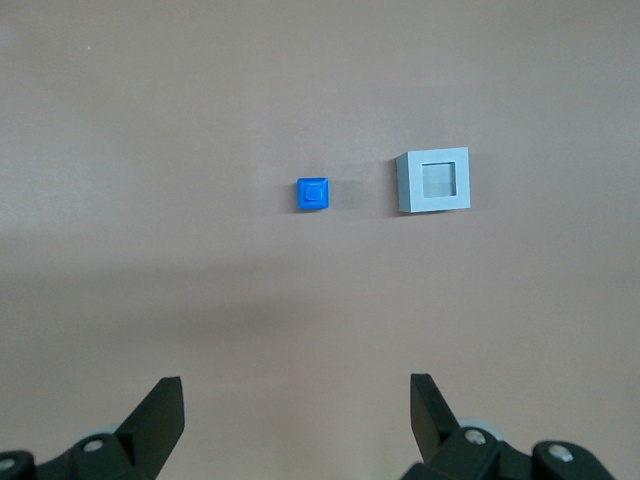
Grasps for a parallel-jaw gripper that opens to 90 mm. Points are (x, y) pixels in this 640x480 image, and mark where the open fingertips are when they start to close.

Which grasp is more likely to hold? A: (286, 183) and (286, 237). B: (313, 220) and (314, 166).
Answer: B

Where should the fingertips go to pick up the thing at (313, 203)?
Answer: [[291, 193], [334, 193]]

